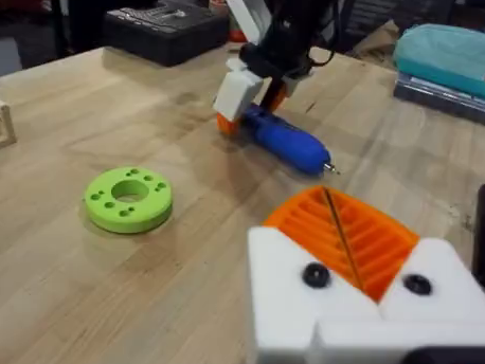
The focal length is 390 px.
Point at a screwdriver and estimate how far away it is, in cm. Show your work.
Position in the image: (280, 137)
Edge pixels: (281, 158), (299, 129)
Size in pixels = √((299 − 281)² + (158 − 129)²) = 34 px
Real size ≈ 4.4 cm
Depth = focal length × real size / size in pixels = 390 × 4.4 / 34 = 50.5 cm
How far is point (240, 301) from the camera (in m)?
0.336
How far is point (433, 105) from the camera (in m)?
0.736
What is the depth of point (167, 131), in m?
0.542
